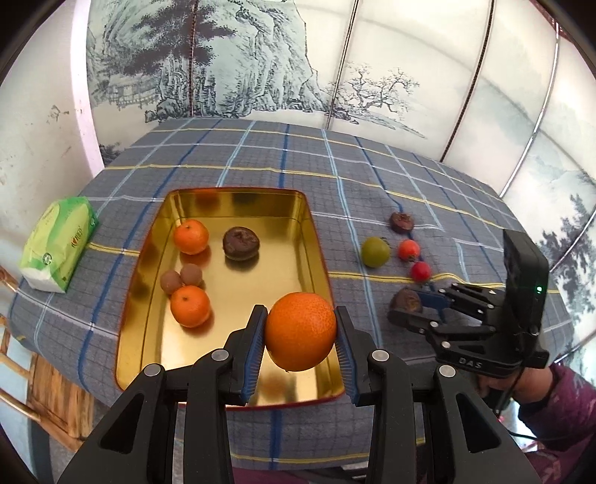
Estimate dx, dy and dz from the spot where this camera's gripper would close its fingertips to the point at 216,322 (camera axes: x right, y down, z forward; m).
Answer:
(-0.080, 0.034, 0.076)

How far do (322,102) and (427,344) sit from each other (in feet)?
2.53

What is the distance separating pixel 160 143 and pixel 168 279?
43.8 centimetres

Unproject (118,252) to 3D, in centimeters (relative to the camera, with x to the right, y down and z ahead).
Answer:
(-23.8, 0.0, 23.3)

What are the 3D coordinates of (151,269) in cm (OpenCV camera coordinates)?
(-15.7, 1.8, 20.6)

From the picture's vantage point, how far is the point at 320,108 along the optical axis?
0.69 meters

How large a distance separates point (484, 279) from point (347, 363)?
0.38 m

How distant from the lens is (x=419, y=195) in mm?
450

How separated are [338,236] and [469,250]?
0.922 ft

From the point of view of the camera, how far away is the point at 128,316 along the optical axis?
148 millimetres

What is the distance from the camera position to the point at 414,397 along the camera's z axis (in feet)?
0.20

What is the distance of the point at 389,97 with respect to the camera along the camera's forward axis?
2.047ft

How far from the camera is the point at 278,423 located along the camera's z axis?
0.504 feet

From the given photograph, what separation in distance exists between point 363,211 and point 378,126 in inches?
21.84

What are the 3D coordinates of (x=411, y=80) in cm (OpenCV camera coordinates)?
(39.1, -60.0, 55.8)

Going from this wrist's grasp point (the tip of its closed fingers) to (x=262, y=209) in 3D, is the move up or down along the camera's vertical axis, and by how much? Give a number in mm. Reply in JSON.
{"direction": "up", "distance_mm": 92}

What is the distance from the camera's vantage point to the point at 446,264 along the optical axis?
302 mm

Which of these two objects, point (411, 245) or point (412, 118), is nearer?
point (411, 245)

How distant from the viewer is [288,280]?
253 millimetres

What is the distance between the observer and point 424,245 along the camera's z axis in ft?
1.06

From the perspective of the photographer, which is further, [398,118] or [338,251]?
[398,118]

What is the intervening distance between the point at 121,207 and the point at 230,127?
0.39 meters

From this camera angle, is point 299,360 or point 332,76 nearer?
point 299,360

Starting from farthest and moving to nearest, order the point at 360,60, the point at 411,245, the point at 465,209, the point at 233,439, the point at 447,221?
the point at 360,60
the point at 465,209
the point at 447,221
the point at 411,245
the point at 233,439

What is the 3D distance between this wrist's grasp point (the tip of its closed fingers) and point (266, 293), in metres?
0.11

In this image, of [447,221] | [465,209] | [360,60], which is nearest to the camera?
[447,221]

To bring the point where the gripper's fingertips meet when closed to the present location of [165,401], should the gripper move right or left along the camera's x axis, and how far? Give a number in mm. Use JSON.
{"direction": "left", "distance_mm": 45}
